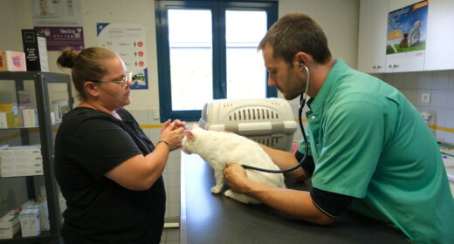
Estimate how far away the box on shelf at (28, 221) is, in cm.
221.7
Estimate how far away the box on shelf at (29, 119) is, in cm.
218.0
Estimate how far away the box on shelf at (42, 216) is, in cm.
230.7
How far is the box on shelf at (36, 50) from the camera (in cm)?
213.5
